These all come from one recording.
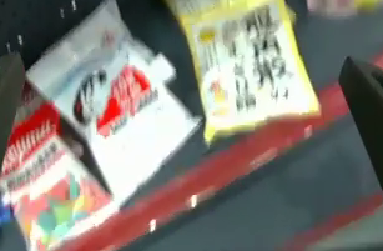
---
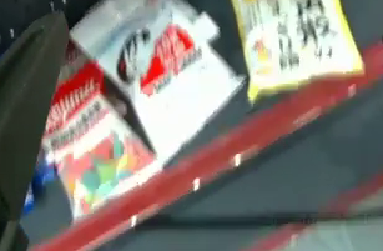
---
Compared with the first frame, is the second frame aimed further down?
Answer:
yes
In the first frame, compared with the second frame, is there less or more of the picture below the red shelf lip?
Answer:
less
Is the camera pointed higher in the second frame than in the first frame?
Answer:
no
